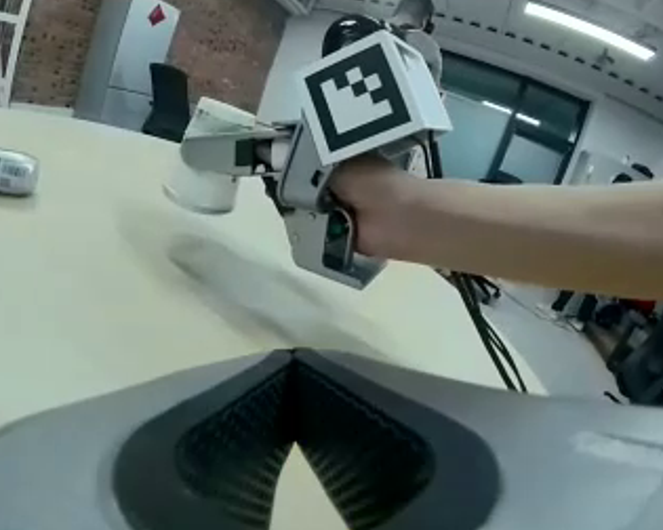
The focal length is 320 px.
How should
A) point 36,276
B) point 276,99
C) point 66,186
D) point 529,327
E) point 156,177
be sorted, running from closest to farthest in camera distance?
point 36,276 < point 66,186 < point 156,177 < point 529,327 < point 276,99

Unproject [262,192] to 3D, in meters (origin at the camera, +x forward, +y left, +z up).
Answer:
(0.579, 0.131, 0.136)

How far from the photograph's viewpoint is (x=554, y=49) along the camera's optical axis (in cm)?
312.9

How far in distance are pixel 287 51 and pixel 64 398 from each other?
552.3cm

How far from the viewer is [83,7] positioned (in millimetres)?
1667

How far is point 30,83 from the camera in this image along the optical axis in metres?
1.676

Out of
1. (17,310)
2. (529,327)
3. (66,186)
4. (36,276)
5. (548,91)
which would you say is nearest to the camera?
(17,310)

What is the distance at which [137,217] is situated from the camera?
300 millimetres

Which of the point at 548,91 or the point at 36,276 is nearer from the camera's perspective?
the point at 36,276

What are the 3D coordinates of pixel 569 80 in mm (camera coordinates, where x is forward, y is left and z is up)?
(3285, -3232, 2213)

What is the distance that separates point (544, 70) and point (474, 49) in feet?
3.208

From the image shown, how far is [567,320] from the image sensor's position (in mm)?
3228

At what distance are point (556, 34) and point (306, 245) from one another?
452.3 cm

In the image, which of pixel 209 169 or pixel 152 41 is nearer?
pixel 209 169

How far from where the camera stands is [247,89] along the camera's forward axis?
430.2 centimetres

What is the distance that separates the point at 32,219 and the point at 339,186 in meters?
0.270

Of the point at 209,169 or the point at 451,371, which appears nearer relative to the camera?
the point at 209,169

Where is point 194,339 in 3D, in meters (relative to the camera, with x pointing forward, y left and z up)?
(0.201, 0.089, -0.052)

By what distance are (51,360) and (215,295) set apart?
134mm

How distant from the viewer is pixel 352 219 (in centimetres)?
22.1

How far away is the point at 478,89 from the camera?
3.983 meters

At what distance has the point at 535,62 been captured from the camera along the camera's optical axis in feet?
10.985

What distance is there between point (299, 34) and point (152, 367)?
18.044 feet
